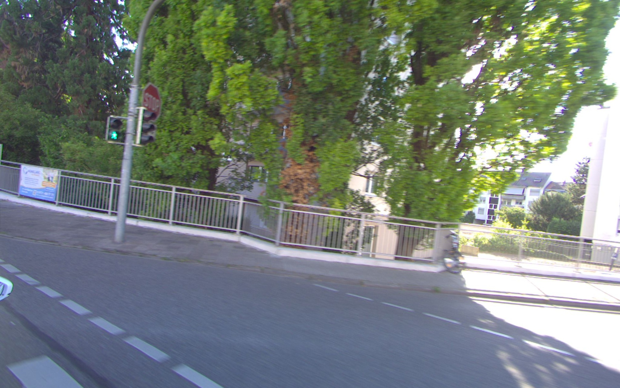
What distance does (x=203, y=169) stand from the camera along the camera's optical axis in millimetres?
9951

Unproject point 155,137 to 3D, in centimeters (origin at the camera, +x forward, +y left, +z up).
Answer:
(943, 460, 186)

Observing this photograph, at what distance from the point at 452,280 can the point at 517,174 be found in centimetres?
461

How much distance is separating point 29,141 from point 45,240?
14.8 meters

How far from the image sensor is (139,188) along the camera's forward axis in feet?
36.3

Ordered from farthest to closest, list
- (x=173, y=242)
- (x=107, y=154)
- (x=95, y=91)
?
(x=95, y=91) > (x=107, y=154) > (x=173, y=242)

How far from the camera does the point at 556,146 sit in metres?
9.13

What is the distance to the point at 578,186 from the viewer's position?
169ft

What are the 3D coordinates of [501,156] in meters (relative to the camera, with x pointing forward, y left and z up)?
(10.64, -6.35, 1.49)

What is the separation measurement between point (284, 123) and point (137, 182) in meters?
4.84

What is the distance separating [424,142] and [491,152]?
3691 mm

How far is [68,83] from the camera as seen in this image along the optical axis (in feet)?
67.4

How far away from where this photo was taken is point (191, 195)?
953 centimetres

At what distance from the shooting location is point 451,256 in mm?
8932

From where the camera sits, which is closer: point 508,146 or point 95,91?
point 508,146

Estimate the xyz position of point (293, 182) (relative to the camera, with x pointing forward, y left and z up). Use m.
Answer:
(8.89, 0.51, 0.53)

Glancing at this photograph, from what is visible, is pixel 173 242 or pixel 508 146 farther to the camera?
pixel 508 146

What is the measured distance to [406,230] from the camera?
28.8ft

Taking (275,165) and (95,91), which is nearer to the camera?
(275,165)

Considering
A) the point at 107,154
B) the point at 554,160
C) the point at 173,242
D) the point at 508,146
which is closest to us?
the point at 173,242

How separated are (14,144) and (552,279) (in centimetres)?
2527

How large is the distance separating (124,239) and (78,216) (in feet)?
10.5

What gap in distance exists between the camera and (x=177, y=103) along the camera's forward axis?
933 centimetres
